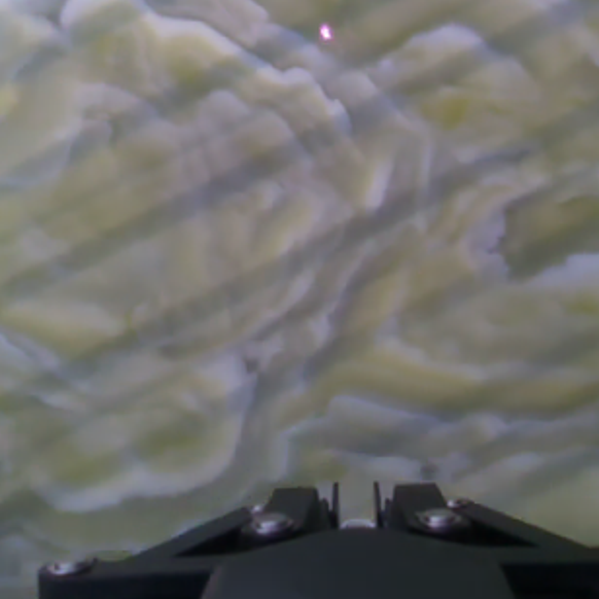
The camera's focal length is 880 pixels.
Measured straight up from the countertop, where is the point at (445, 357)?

0.0 centimetres

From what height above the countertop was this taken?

34.1 centimetres

